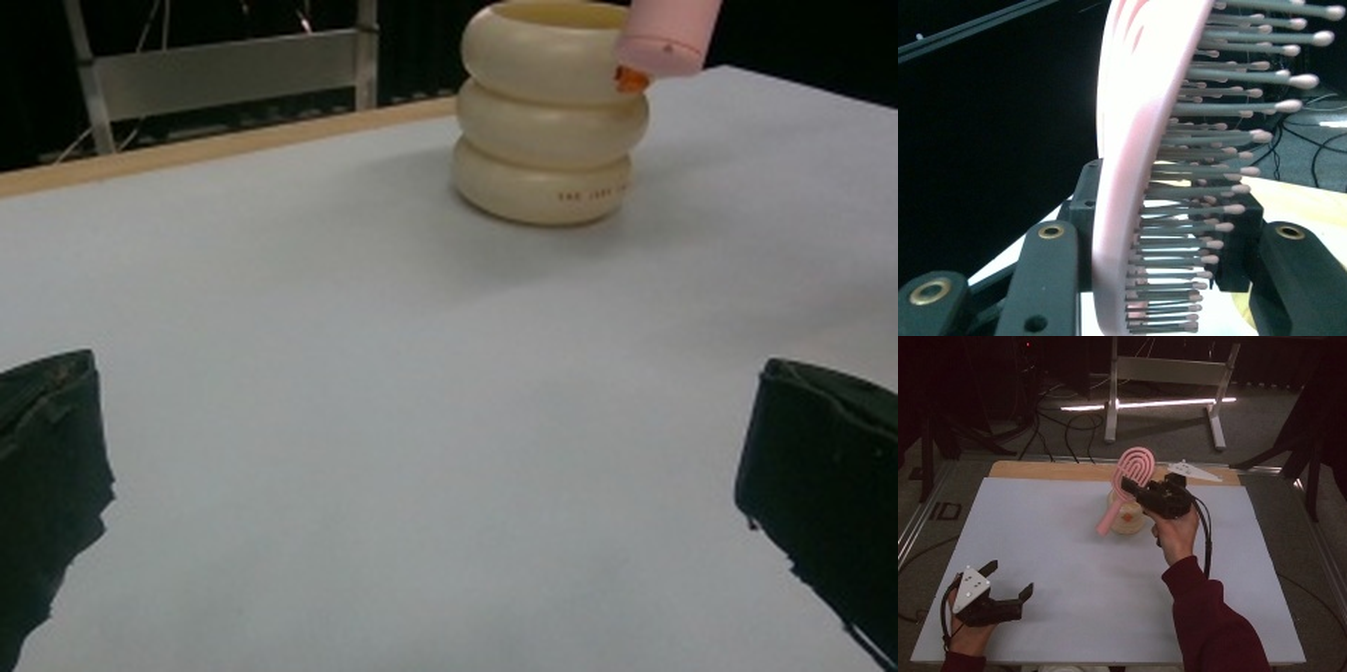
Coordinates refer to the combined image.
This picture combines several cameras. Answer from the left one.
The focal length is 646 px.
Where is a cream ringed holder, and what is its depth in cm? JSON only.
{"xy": [549, 125], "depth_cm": 31.8}
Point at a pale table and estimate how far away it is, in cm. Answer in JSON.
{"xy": [327, 368], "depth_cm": 25.7}
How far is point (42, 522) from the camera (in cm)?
7.2
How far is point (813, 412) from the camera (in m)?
0.076
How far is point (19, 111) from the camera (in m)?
1.471
